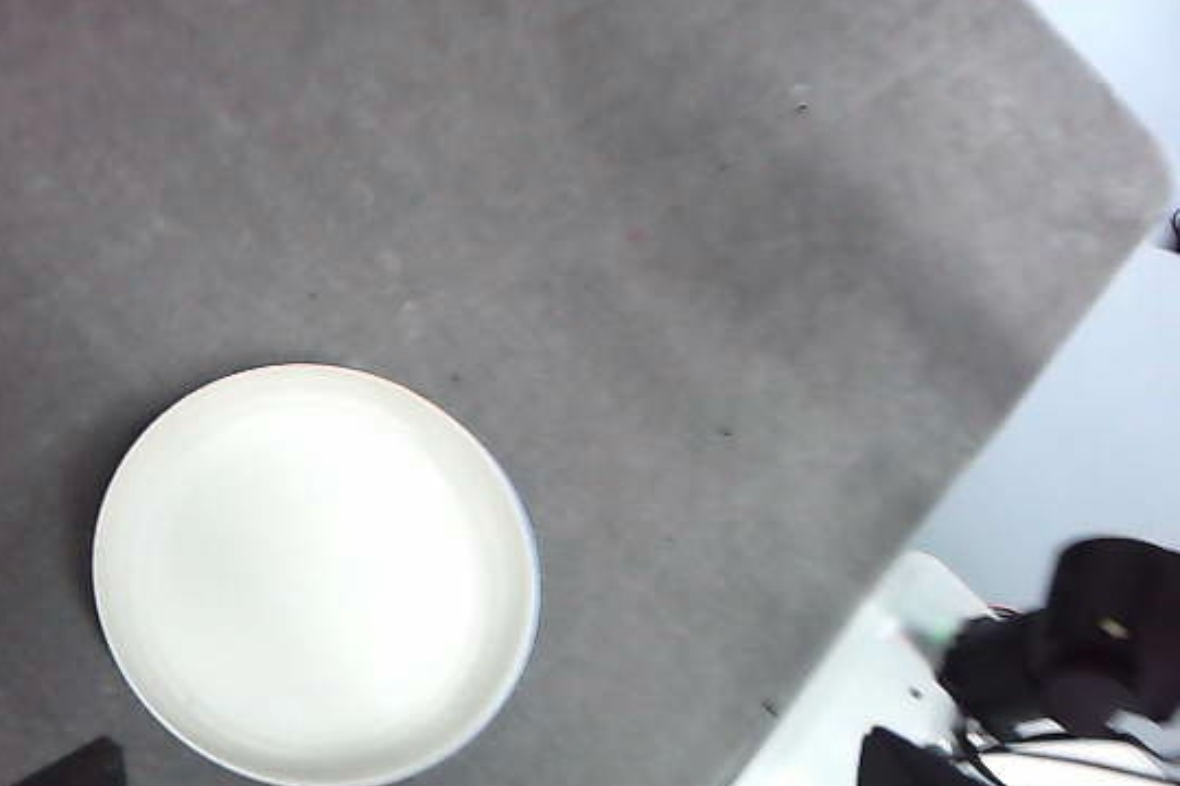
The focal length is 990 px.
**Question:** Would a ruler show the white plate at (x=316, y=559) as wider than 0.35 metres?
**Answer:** nope

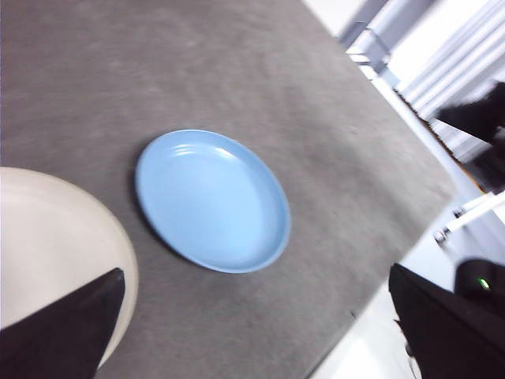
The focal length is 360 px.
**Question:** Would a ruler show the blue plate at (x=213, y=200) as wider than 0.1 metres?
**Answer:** yep

